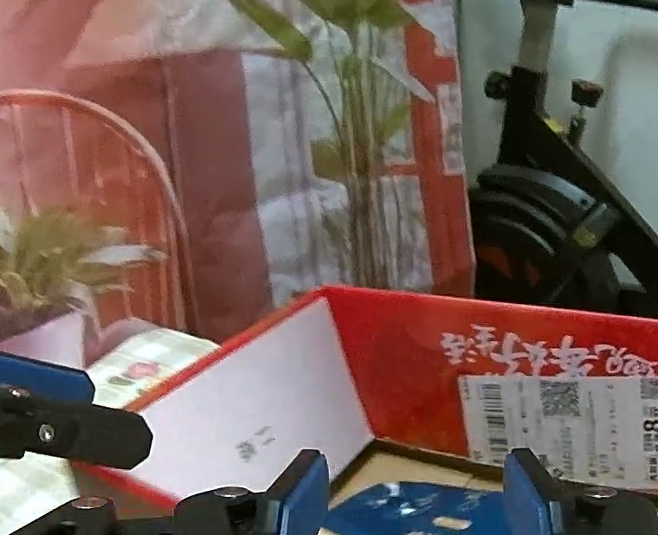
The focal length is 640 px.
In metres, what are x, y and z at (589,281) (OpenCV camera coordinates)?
(0.434, 0.021, 1.024)

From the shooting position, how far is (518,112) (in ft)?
3.477

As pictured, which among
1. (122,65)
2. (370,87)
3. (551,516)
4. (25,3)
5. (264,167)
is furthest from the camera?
(370,87)

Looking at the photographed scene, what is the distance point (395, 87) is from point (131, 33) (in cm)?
41.2

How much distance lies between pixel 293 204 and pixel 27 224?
357 mm

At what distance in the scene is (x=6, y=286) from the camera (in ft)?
2.065

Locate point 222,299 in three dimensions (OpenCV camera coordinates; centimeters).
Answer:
(-13.6, 4.0, 81.9)

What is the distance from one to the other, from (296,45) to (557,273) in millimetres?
576

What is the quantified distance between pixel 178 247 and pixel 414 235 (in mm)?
391

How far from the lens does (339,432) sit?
0.427 m

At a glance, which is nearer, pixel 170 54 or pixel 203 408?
pixel 203 408

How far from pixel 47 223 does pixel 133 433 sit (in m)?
0.532

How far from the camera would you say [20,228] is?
2.073 ft

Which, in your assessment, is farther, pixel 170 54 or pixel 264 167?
pixel 264 167

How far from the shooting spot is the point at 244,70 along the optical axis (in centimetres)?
77.7

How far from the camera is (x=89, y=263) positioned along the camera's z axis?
2.272 ft

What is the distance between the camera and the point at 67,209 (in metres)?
0.663

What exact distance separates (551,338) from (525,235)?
76.9 cm

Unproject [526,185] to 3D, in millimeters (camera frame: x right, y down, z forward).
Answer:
(334, -143, 1065)

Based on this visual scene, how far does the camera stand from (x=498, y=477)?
0.394 m

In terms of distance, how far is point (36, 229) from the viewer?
25.37 inches

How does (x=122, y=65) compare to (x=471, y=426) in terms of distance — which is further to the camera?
(x=122, y=65)

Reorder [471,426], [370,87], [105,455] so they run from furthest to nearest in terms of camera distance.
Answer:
[370,87] > [471,426] > [105,455]
